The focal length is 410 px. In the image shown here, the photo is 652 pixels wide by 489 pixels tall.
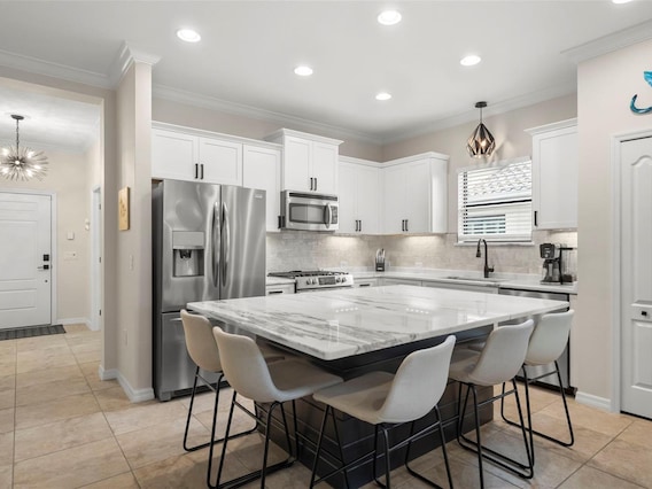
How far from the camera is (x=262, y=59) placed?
351 centimetres

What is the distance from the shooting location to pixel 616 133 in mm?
3049

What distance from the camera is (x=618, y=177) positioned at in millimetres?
3049

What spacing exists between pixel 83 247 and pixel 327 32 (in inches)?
224

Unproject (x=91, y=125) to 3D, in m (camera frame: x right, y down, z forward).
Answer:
(-3.06, -1.55, 5.52)

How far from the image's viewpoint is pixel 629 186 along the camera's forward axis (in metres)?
3.00

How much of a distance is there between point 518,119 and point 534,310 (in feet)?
9.53

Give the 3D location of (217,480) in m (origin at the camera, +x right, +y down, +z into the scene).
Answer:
(-0.56, 1.21, 2.15)

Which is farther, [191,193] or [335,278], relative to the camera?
[335,278]

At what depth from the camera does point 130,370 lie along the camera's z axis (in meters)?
3.60

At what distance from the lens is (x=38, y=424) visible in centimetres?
306

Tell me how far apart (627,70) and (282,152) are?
322 centimetres

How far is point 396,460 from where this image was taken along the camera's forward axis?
91.2 inches

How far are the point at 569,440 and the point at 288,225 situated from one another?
127 inches

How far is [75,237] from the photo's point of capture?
6.78m

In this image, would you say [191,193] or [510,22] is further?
[191,193]

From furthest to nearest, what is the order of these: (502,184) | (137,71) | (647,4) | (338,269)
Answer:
(338,269)
(502,184)
(137,71)
(647,4)

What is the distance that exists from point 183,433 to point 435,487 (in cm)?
170

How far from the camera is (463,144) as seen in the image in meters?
5.02

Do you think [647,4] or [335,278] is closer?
[647,4]

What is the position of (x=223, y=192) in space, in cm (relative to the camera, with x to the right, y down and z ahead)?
(-91, -46, 371)

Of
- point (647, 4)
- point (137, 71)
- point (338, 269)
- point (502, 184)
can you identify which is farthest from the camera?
point (338, 269)

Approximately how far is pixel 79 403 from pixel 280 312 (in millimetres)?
2347
